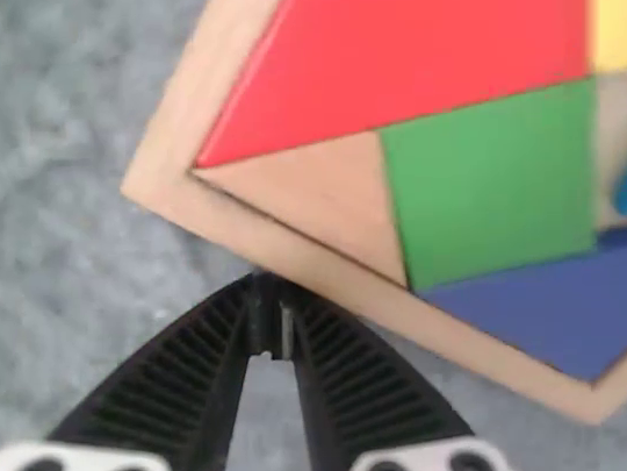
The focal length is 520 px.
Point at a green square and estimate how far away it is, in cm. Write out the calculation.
Location: (490, 179)
Edge pixels: (394, 208), (591, 164)
Span in pixels = √((591 − 394)² + (208 − 164)²) = 202 px
Physical span ≈ 4.3 cm
Depth = focal length × physical span ÷ span in pixels = 520 × 4.3 ÷ 202 = 11.1 cm
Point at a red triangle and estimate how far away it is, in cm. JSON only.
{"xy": [404, 22], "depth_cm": 10.2}
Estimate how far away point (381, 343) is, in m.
0.104
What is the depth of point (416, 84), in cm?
10.6
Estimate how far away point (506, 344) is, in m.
0.129
